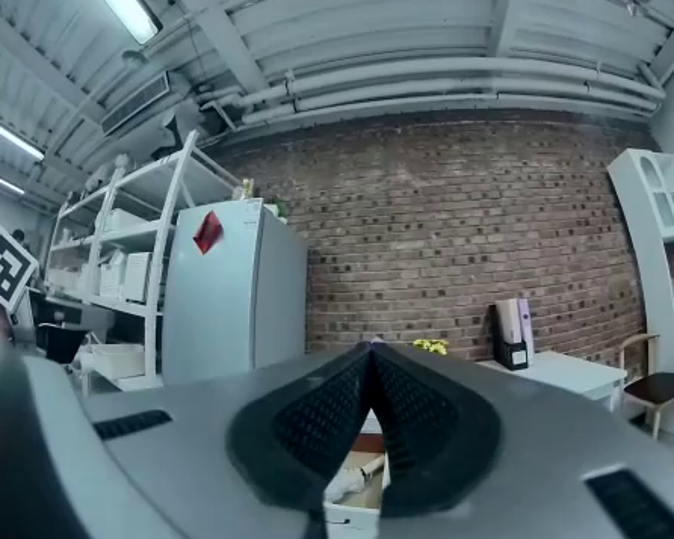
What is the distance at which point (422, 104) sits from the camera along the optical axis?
1.52m

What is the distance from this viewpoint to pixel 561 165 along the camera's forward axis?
1.12 m

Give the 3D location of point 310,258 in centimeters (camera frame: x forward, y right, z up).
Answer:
(156.3, -18.1, 7.0)

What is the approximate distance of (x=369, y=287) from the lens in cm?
140.9

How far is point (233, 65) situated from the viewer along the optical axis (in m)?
1.40

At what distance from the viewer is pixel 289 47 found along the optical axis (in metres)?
1.38

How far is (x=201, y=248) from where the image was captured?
3.243 ft

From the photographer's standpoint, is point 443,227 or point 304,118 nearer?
point 443,227

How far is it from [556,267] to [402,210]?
43.44 inches

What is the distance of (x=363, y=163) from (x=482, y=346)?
148.9cm

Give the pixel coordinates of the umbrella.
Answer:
(349, 480)

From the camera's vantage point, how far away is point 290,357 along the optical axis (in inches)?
47.13

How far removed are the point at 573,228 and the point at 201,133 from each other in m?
3.32

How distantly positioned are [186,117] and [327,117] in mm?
1368

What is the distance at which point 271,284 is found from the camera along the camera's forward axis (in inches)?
41.00

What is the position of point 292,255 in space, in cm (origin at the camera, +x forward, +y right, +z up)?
(126.7, -24.7, 7.2)

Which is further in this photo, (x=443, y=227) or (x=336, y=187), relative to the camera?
(x=336, y=187)
